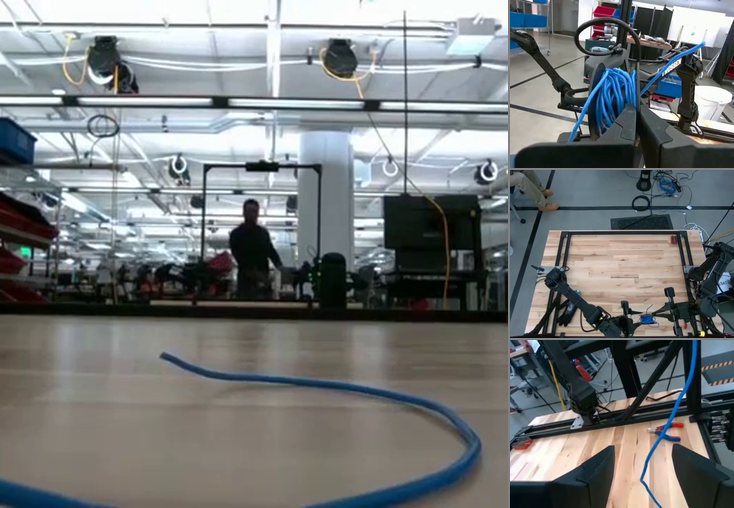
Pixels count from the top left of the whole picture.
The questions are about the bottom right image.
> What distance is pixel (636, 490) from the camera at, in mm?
329 mm
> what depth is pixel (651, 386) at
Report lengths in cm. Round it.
42 cm
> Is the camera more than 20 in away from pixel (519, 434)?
yes
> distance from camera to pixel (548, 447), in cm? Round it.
56 cm
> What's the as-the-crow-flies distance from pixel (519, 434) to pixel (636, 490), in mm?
582 mm
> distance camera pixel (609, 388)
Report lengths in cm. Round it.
256 cm
